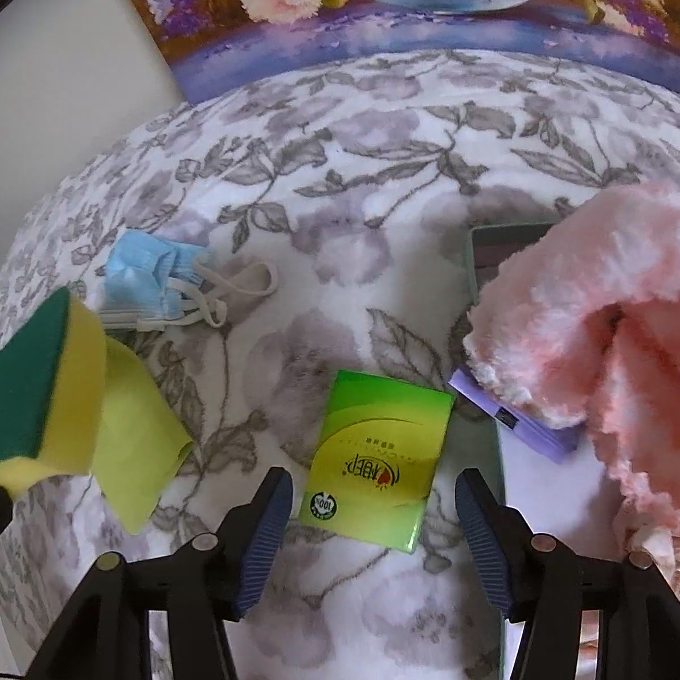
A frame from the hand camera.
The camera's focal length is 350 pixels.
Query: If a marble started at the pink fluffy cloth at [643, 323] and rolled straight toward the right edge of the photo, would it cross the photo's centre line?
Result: No
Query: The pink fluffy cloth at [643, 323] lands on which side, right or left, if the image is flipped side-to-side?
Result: Left
